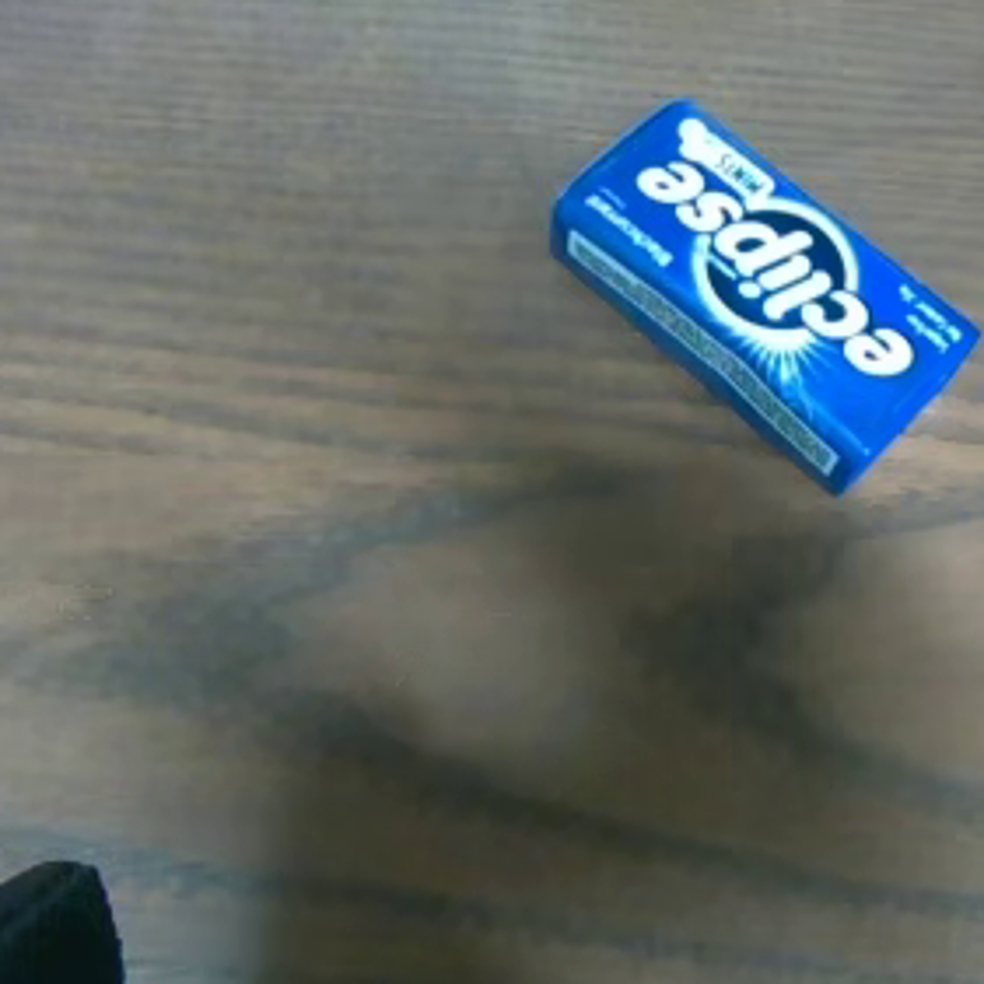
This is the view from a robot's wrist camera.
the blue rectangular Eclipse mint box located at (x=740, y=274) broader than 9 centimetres No
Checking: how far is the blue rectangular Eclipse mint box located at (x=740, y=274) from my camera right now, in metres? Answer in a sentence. The estimated depth of the blue rectangular Eclipse mint box located at (x=740, y=274) from the camera is 0.210 metres.
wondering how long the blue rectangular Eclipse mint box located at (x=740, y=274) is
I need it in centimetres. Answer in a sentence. A ruler laid along the blue rectangular Eclipse mint box located at (x=740, y=274) would read about 7.6 centimetres.
